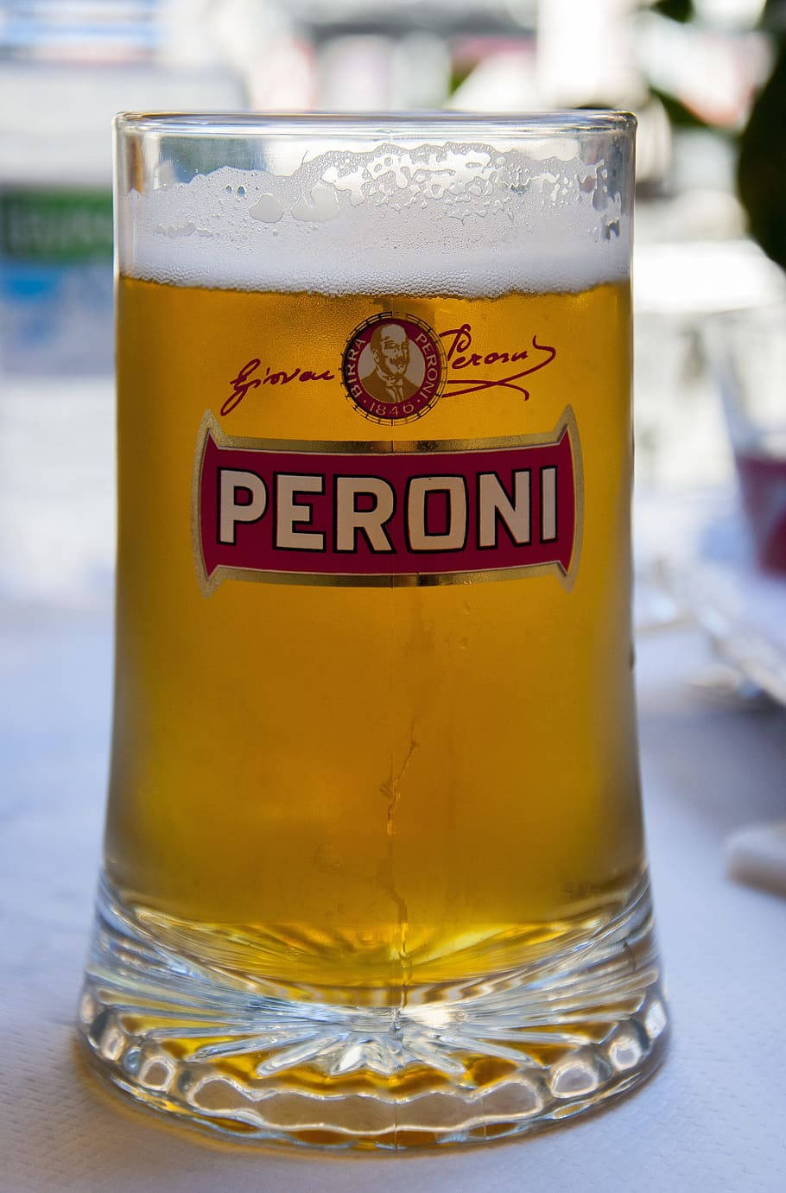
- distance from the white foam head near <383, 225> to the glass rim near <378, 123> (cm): 1.5
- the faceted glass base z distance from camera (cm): 33.9
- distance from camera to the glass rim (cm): 33.6
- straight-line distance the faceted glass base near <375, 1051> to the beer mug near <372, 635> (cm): 6.1
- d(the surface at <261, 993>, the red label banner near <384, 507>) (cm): 7.4
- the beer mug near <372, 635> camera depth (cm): 33.7
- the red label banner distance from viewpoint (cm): 33.4
